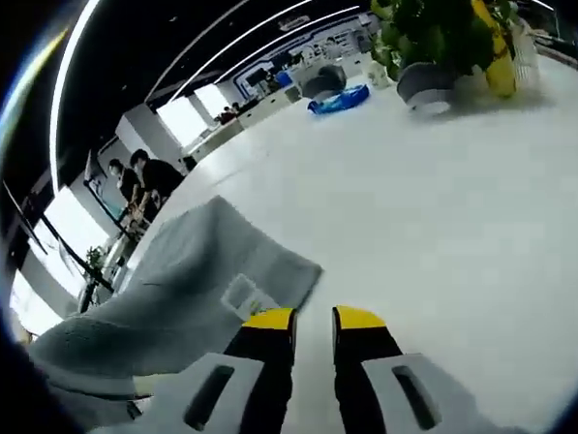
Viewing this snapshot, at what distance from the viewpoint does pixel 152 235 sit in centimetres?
64.1

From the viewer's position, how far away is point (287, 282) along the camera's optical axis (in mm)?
180

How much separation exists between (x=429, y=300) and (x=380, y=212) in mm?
96

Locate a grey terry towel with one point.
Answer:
(181,281)

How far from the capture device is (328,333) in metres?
0.127

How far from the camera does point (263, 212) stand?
0.291 metres

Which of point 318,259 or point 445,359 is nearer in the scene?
point 445,359

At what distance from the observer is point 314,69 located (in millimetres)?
2133

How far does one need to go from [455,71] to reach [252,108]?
8.994 ft

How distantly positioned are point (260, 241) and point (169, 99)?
6.282 m

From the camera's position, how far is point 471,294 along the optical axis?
0.276 feet

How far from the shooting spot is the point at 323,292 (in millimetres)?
155

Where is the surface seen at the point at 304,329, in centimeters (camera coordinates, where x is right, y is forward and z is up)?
(1.0, 13.9, -8.7)

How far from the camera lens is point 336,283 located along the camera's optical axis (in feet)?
0.506

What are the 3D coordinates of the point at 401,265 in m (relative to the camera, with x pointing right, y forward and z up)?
(0.082, 0.132, -0.037)

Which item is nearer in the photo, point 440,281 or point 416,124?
point 440,281

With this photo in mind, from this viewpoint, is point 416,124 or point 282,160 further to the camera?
point 282,160

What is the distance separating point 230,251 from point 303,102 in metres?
0.762
